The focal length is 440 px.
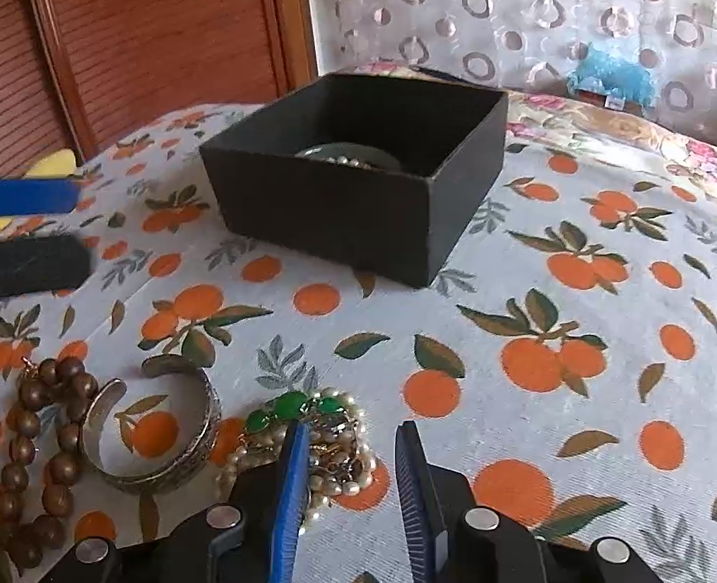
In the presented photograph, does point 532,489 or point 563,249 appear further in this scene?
point 563,249

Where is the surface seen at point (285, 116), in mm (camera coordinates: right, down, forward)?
(-45, -110, 254)

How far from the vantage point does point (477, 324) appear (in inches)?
6.98

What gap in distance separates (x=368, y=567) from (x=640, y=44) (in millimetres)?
2076

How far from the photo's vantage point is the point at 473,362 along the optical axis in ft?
0.537

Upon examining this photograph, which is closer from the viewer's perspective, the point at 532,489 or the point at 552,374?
the point at 532,489

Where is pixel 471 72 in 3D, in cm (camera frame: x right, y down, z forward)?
(53.6, -105.3, 184.5)

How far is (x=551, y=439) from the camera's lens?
0.446 feet

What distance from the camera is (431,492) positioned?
0.084 m

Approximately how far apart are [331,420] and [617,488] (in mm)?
103

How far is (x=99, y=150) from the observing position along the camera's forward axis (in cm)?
81.9

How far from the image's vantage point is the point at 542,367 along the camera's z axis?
15.9 centimetres

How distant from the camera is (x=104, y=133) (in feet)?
2.692

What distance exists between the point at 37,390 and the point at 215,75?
113.2 cm

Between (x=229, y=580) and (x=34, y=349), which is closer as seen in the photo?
(x=229, y=580)

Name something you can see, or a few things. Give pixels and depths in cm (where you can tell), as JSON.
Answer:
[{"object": "open silver-coloured metal cuff bracelet", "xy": [156, 425]}, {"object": "square black open-topped box", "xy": [354, 173], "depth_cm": 17.0}]

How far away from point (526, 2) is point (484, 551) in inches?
81.29

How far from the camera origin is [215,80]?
106.0cm
